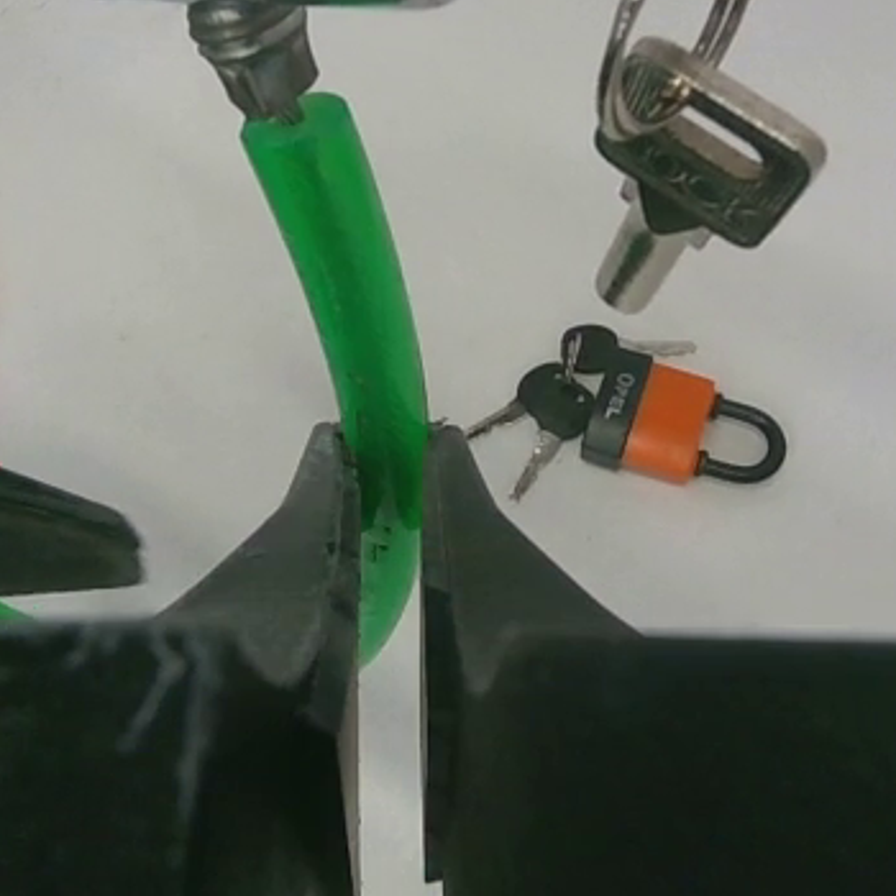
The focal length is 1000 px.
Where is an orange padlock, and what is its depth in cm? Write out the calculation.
Location: (654, 410)
Edge pixels: (597, 401), (782, 463)
Span in the image = √((782 - 597)² + (463 - 401)²) = 195 px
Actual span ≈ 7.2 cm
Depth = focal length · actual span / span in the image = 1000 · 7.2 / 195 = 36.9 cm
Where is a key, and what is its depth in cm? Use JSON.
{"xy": [592, 341], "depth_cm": 41.1}
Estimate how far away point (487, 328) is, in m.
0.435
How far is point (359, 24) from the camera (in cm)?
54.6
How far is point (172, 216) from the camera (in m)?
0.504
